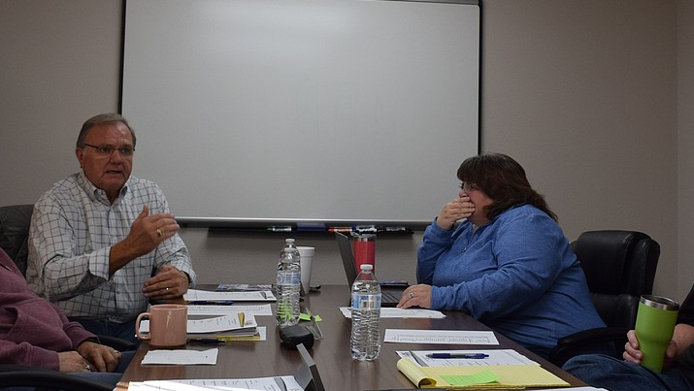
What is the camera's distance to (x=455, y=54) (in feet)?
14.4

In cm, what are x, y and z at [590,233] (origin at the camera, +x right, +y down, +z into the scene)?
(95, 15, 304)

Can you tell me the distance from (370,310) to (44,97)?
3014 mm

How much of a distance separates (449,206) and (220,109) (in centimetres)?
170

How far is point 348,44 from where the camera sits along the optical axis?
14.1 ft

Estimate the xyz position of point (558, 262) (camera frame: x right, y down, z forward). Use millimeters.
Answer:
(695, 220, 2550)

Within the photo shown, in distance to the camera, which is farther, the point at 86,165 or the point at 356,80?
the point at 356,80

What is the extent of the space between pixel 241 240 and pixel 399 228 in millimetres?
870

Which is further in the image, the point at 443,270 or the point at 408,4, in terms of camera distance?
the point at 408,4

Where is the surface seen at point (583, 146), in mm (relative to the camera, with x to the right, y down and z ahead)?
(1368, -279, 4507)

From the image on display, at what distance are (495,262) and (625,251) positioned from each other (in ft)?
1.70

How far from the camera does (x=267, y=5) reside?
168 inches

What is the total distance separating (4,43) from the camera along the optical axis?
4.12 m

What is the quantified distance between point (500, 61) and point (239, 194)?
64.8 inches

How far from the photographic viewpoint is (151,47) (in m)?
4.18

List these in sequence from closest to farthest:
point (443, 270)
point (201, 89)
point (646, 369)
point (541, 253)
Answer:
point (646, 369) → point (541, 253) → point (443, 270) → point (201, 89)

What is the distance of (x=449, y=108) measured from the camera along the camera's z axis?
437 cm

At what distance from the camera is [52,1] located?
163 inches

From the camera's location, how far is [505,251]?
2541 mm

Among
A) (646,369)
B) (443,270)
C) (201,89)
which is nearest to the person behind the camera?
(646,369)

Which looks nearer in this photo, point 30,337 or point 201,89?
point 30,337

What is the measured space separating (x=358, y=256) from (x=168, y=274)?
69 cm

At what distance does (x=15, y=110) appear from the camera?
4.10m
